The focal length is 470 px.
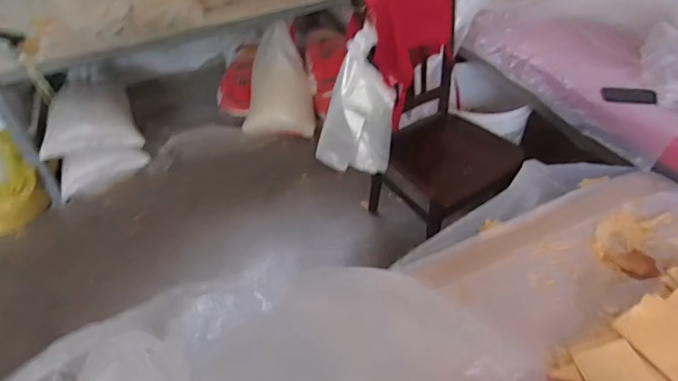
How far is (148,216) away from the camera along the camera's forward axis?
2071 millimetres

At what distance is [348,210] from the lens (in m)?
2.089

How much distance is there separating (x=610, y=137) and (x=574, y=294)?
603 millimetres

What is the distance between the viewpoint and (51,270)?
191.6 centimetres

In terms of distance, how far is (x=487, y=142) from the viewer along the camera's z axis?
1.834 metres

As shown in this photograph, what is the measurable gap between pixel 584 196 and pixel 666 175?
1.030 feet

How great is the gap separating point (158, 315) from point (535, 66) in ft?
5.101

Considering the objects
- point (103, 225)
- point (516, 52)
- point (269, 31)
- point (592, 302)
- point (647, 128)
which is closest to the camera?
point (592, 302)

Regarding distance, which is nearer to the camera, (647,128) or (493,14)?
(647,128)

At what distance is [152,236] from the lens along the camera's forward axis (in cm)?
200.9

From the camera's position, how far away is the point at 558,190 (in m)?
1.421

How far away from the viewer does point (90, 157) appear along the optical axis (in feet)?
7.102

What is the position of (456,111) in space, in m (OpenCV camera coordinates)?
(0.474, -0.320, 1.883)

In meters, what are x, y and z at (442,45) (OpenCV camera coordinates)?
(0.374, -0.524, 1.686)

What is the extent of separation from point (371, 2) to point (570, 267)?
0.940m

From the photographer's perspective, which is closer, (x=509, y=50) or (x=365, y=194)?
(x=509, y=50)

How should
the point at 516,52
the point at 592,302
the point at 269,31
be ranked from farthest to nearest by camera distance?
the point at 269,31
the point at 516,52
the point at 592,302

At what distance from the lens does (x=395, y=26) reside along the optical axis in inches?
58.98

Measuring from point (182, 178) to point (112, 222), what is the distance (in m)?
0.357

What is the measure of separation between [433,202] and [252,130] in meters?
1.144

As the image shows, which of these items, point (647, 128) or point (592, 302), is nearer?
point (592, 302)

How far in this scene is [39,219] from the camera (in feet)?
6.869

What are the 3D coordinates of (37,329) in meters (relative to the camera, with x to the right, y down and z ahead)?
(-1.150, 0.530, 1.788)
